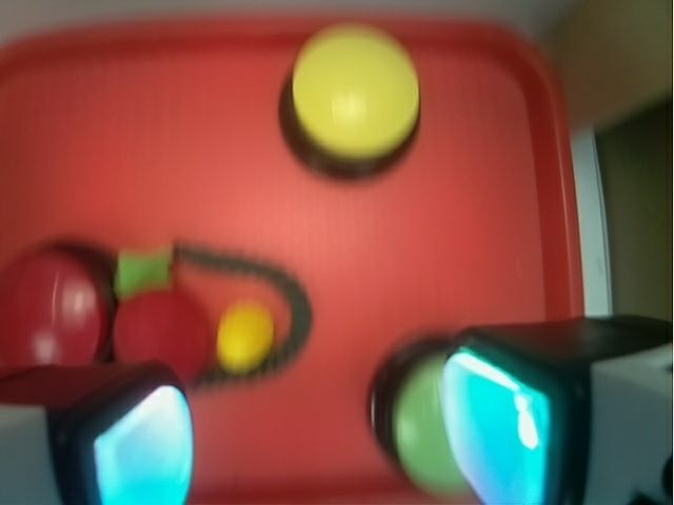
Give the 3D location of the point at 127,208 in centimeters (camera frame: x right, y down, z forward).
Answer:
(-11.9, -3.0, 21.0)

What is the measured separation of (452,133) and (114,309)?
0.755ft

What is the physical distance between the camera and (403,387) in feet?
0.610

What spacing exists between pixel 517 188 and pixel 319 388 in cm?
18.3

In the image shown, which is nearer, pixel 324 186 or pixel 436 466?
pixel 436 466

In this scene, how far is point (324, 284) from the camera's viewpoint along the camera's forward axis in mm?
214

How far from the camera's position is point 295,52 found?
223mm

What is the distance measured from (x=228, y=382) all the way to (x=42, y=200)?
163 millimetres

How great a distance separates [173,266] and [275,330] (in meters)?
0.072

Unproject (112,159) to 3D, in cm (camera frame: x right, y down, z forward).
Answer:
(-13.1, -6.2, 21.2)

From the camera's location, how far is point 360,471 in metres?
0.207

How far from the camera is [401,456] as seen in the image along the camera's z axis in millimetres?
179

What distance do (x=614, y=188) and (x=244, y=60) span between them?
0.273 metres

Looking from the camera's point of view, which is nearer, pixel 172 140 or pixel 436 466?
pixel 436 466

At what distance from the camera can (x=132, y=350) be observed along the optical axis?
168 millimetres

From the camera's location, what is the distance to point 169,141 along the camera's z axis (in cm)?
21.5

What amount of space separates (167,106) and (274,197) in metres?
0.091

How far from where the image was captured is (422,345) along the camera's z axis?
0.675 feet

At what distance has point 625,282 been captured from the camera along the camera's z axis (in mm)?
227

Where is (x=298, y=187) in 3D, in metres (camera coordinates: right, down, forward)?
(-0.013, -0.044, 0.217)

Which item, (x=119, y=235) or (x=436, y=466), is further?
(x=119, y=235)
